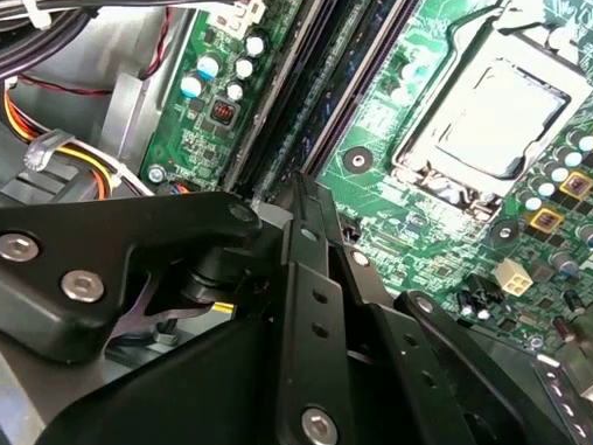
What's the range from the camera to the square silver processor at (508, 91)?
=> 16.8 centimeters, roughly.
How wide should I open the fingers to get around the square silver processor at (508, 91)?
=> About 5.1 centimeters across.
